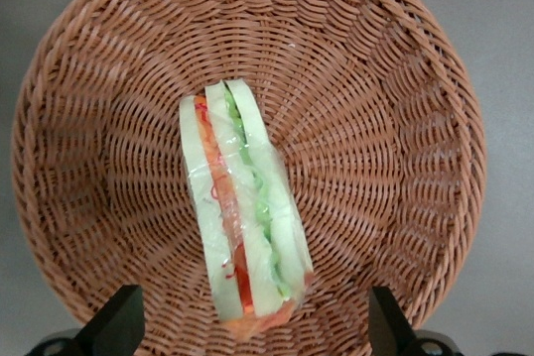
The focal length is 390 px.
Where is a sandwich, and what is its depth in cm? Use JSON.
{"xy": [245, 214], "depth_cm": 19.2}
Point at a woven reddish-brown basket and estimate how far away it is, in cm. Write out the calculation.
Pixel: (384, 105)
Edges: (62, 299), (434, 19)
Size in the image = √((434 − 62)² + (299 − 19)²) = 466 px
True size ≈ 29.2 cm
Depth = focal length × true size / size in the image = 390 × 29.2 / 466 = 24.4 cm
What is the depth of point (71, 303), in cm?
25.3
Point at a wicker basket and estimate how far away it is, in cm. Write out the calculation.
Pixel: (384, 75)
Edges: (62, 300), (434, 18)
Size in the image = √((434 − 62)² + (300 − 18)²) = 467 px
True size ≈ 29.2 cm
Depth = focal length × true size / size in the image = 390 × 29.2 / 467 = 24.4 cm
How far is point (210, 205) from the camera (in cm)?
20.2
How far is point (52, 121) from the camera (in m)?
0.24
